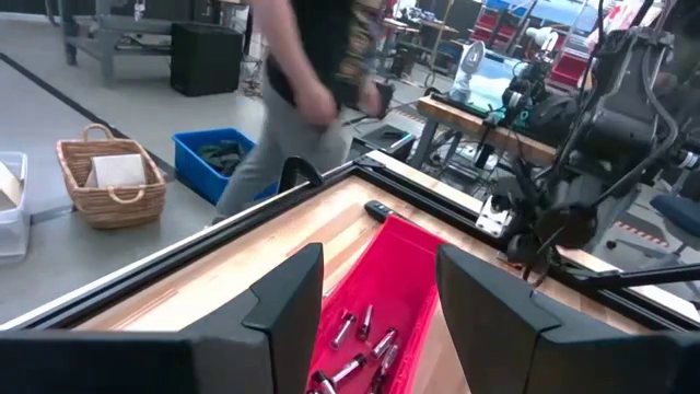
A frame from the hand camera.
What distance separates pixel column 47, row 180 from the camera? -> 1.759 m
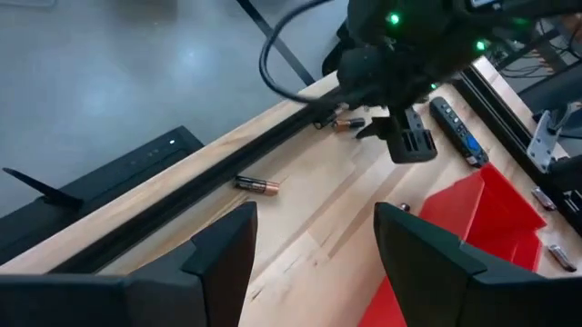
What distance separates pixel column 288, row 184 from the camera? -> 0.343 m
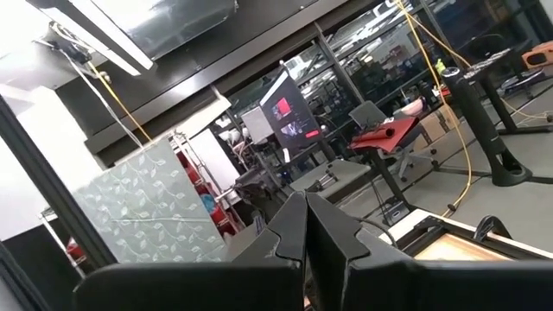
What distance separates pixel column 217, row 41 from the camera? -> 3.454 m
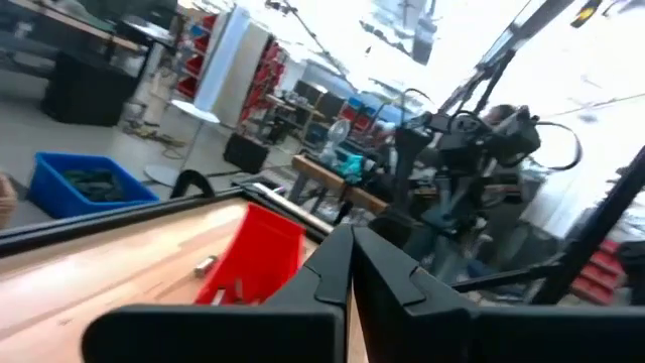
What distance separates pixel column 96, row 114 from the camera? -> 3.069 m
